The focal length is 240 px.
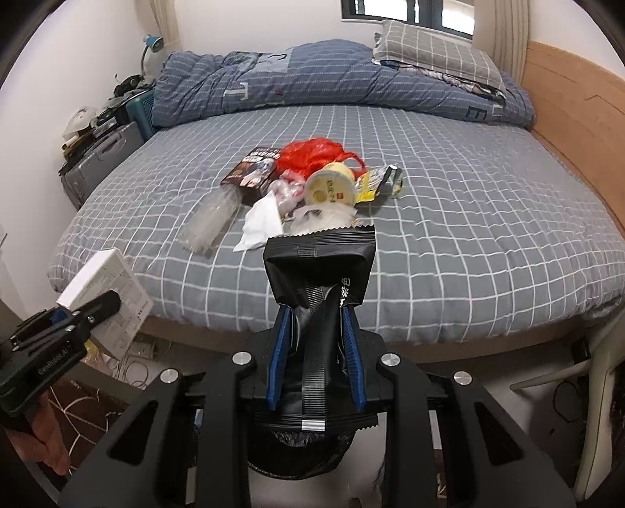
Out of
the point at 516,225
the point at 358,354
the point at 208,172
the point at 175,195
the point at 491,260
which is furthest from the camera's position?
the point at 208,172

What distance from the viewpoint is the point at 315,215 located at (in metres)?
0.343

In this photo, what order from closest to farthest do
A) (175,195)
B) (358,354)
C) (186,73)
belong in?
(358,354) < (175,195) < (186,73)

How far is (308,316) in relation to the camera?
119mm

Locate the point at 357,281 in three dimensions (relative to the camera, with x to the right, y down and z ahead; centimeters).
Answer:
(2.0, 1.4, 12.5)

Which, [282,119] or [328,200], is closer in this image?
[328,200]

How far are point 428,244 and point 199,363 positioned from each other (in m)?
0.818

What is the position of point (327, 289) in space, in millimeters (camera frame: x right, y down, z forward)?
(5, 18, 126)

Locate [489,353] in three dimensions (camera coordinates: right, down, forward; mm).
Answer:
(415, 239, 439)

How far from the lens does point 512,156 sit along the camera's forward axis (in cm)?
59.9

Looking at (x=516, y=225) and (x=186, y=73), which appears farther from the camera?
(x=186, y=73)

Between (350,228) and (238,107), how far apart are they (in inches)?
43.46

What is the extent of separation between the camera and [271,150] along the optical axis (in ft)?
1.602

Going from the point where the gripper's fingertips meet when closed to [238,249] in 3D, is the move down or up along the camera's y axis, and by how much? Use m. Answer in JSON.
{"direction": "up", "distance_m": 0.044}

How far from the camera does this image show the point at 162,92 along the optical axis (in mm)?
745

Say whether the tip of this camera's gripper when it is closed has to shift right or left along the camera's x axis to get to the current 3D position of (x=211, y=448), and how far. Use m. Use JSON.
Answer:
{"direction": "left", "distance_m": 0.026}

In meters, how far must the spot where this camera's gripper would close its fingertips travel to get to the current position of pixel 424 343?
0.256

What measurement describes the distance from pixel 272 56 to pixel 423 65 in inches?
27.51

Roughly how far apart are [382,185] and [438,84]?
83.7 centimetres

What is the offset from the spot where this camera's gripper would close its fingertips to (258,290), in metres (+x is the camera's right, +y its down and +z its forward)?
(-0.083, 0.013, 0.190)

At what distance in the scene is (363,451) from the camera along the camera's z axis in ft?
1.702

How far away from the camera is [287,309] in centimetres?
11.4

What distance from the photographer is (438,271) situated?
0.319 m

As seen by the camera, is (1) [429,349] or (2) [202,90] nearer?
(1) [429,349]

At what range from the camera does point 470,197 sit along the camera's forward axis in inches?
17.03

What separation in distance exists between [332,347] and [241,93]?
3.694ft

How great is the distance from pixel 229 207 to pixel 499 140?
3.366ft
